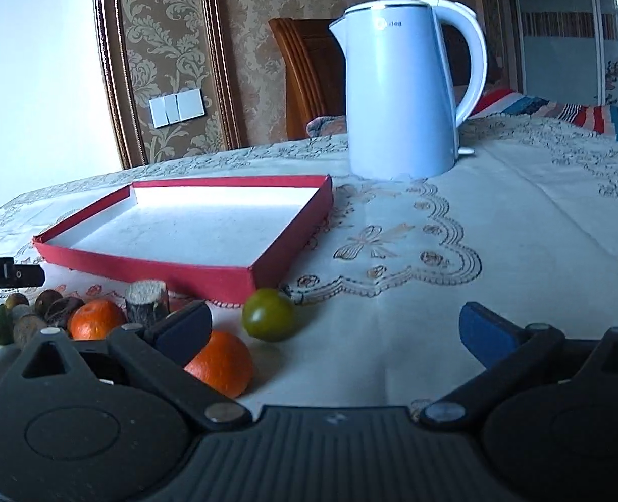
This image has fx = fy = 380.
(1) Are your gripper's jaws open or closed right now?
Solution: The gripper's jaws are open, with a wide gap between them.
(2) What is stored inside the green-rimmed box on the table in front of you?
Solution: The box's rim is red, not green, and no items can be seen inside it.
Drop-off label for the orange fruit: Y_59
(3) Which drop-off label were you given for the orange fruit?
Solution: Y_59
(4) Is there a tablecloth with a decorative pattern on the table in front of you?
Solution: Yes, a patterned tablecloth covers the table.
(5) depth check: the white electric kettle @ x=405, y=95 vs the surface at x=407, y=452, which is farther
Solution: white electric kettle @ x=405, y=95
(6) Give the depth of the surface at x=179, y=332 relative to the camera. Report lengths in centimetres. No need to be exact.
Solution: 11
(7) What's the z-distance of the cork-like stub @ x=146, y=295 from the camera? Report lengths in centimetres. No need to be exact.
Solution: 23
